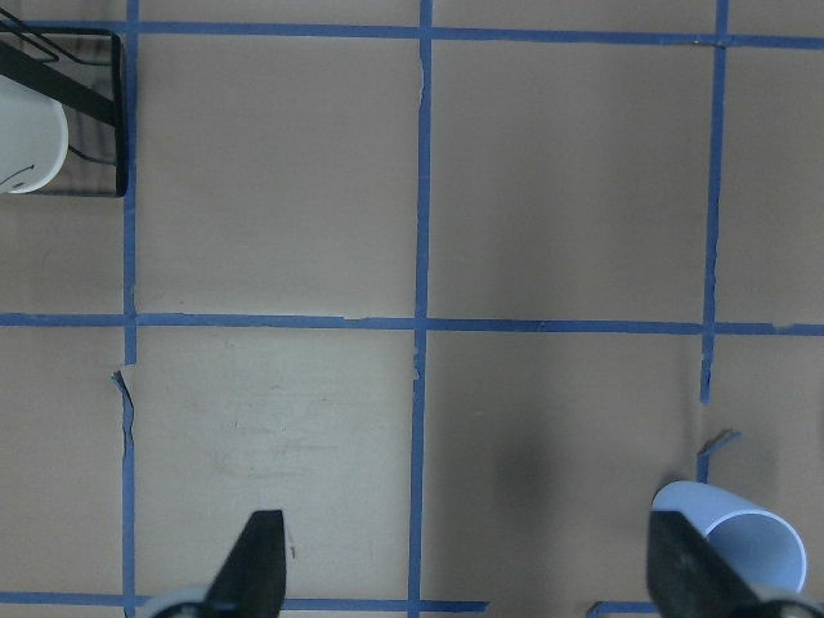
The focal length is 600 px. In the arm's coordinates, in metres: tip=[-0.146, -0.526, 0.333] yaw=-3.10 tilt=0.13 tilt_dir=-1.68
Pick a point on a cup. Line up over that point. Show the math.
Cup: pixel (762, 547)
Spot straight below the gripper: (426, 385)
Offset right in the picture ≈ 0.242 m
Offset up in the picture ≈ -0.117 m
Picture right, in the arm's axes = (cos(yaw), sin(yaw)) = (cos(-3.10), sin(-3.10)) = (-0.999, -0.042)
Picture up, in the arm's axes = (-sin(yaw), cos(yaw)) = (0.042, -0.999)
Move = offset right · picture right + offset up · picture up = 0.242 · (-0.999, -0.042) + (-0.117) · (0.042, -0.999) = (-0.247, 0.107) m
Target = tip + move = (-0.146, -0.526) + (-0.247, 0.107) = (-0.393, -0.419) m
Length of the move = √((-0.247)² + 0.107²) = 0.269 m
Lined up before the move (within 0.02 m)? 0.269 ≥ 0.02, so no
